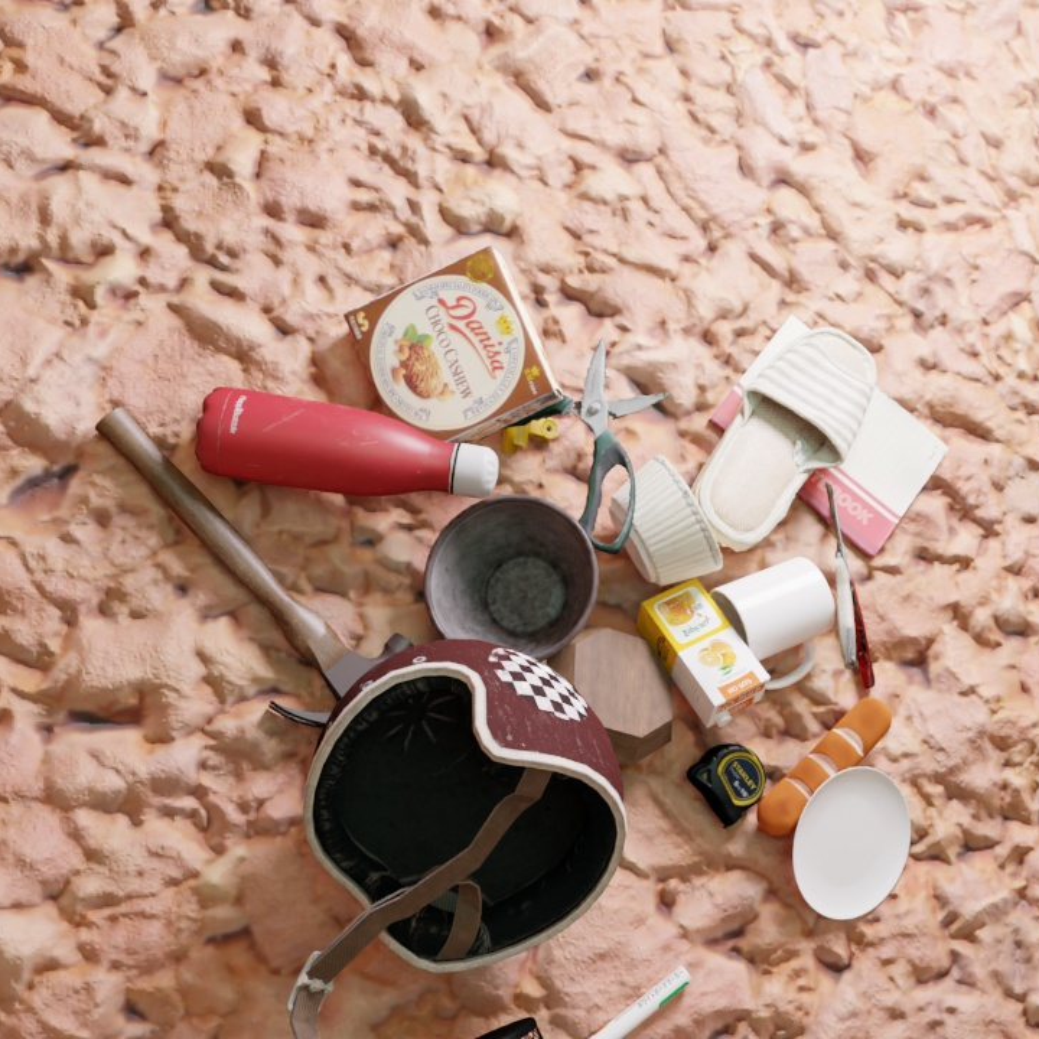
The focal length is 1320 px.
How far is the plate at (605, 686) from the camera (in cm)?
112.4
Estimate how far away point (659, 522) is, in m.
1.13
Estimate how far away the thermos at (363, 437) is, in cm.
108.5
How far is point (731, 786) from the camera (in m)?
1.14
